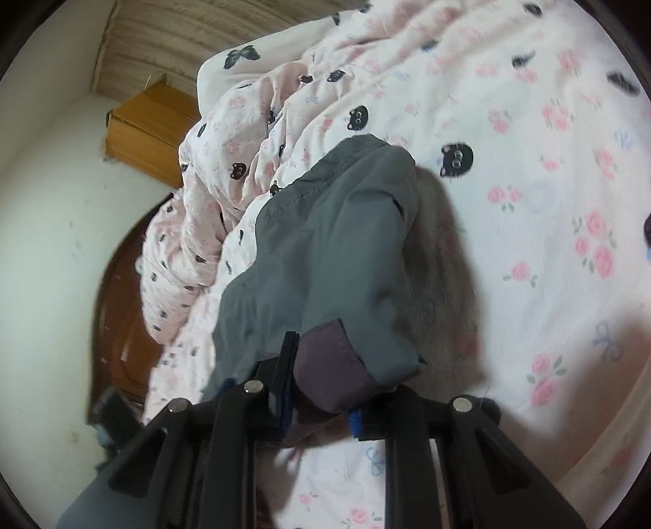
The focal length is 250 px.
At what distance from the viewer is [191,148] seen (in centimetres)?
44.7

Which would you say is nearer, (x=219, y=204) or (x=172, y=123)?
(x=219, y=204)

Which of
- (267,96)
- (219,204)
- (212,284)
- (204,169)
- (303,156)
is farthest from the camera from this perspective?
(212,284)

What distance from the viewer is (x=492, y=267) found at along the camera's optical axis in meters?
0.105

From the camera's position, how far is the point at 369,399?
2.91 inches

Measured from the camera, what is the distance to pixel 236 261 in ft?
1.645

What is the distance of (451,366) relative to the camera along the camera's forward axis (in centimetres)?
10.2

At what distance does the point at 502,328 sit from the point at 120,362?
1.656 meters

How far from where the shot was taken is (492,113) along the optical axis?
12.5 centimetres

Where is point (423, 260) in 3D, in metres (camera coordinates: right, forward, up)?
(0.064, 0.145, 0.008)

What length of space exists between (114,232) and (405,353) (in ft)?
6.431

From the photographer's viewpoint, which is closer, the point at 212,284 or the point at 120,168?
the point at 212,284

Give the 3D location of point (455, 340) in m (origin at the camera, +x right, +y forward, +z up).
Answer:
(0.067, 0.107, -0.034)

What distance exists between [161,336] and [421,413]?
1.071 meters

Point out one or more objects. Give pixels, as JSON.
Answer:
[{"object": "grey garment", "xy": [334, 252]}]

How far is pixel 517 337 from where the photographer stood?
0.266ft

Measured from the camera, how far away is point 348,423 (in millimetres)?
132

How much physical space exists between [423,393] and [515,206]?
110 mm
